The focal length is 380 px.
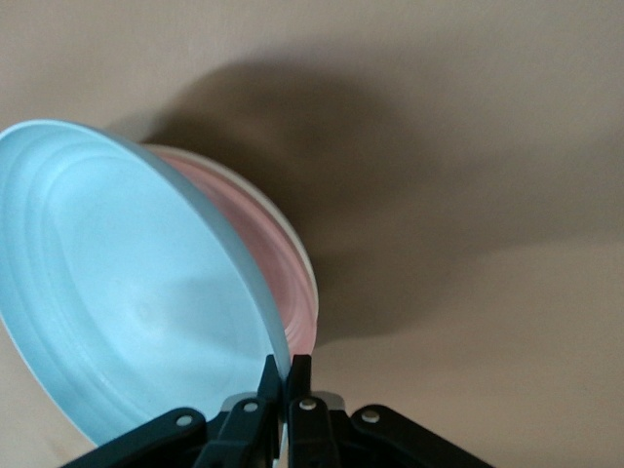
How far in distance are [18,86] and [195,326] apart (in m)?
0.210

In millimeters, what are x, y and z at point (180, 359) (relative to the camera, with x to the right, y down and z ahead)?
(-69, 64, 194)

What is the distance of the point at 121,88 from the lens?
22.9cm

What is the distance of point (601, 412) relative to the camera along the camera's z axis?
0.832 feet

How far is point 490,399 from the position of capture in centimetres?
27.6

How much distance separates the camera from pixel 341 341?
28.6 cm

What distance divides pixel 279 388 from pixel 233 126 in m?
0.151

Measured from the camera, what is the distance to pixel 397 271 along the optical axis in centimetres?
24.1

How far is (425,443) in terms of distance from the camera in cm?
9.7

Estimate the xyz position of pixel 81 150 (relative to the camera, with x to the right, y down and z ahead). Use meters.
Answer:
(-0.097, -0.035, 0.155)

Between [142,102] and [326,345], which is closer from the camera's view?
[142,102]

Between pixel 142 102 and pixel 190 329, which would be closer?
pixel 190 329

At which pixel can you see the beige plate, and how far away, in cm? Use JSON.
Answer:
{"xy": [292, 244], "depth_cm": 19.7}

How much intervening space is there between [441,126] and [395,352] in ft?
0.552

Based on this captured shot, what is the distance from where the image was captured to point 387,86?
186 mm

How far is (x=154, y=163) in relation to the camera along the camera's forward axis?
134mm

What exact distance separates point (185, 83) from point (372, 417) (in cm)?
19.8

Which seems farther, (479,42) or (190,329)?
(190,329)
